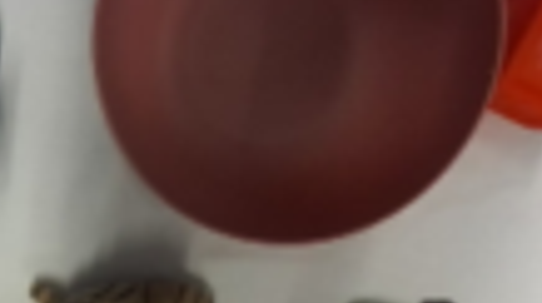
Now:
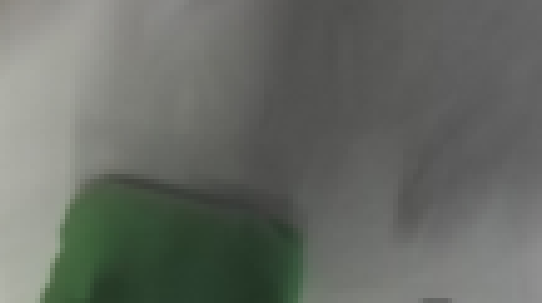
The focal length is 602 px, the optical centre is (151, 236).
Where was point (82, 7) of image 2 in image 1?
hidden
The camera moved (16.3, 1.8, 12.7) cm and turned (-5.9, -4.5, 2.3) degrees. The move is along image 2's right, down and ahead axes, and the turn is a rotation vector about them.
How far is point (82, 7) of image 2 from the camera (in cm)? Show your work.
Match in image 1: hidden, so can't triangulate
Depth by eye ≈ 18.7 cm
